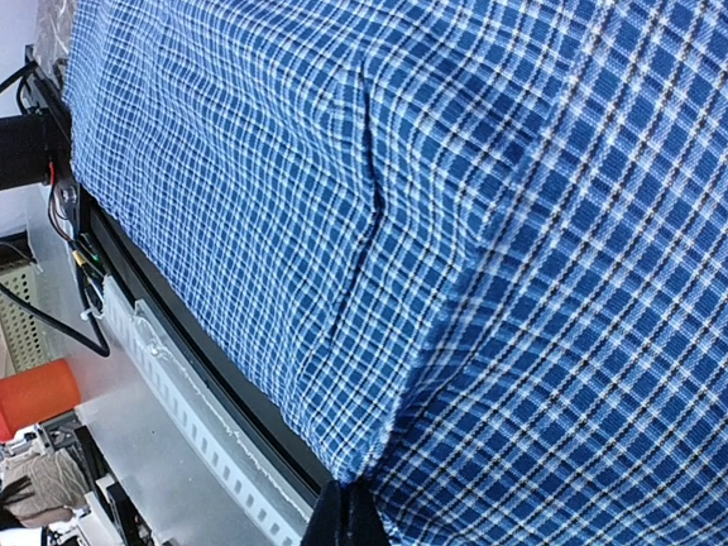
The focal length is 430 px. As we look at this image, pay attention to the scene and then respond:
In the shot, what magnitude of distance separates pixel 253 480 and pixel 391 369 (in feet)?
0.434

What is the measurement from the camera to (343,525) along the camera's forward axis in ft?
0.237

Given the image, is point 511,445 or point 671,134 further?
point 511,445

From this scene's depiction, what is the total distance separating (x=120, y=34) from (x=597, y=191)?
230 millimetres

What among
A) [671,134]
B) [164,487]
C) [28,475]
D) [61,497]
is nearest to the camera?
[671,134]

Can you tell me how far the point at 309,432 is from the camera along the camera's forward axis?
0.501 feet

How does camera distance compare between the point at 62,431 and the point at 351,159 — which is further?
the point at 62,431

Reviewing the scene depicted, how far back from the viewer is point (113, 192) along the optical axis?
0.205 metres

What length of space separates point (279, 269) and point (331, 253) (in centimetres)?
2.7

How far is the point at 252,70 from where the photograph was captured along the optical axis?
120 mm

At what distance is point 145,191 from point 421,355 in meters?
0.158

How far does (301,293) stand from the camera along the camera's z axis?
0.465 ft

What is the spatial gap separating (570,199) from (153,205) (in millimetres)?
180

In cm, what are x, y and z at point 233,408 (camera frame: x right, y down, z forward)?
(-6.5, 6.7, 20.1)

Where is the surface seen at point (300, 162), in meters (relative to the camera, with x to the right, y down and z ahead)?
(-0.019, -0.034, 0.128)

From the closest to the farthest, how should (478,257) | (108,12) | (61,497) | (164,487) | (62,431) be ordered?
(478,257), (108,12), (164,487), (61,497), (62,431)

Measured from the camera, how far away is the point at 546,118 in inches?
3.17

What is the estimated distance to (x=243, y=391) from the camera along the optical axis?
0.617 ft

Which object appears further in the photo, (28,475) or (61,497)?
(28,475)

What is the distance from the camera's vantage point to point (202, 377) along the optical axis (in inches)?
8.33

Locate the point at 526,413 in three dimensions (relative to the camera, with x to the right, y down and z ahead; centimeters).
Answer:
(4.0, 3.4, 9.7)

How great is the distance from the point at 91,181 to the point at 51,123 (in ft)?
0.467

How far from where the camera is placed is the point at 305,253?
0.448 ft
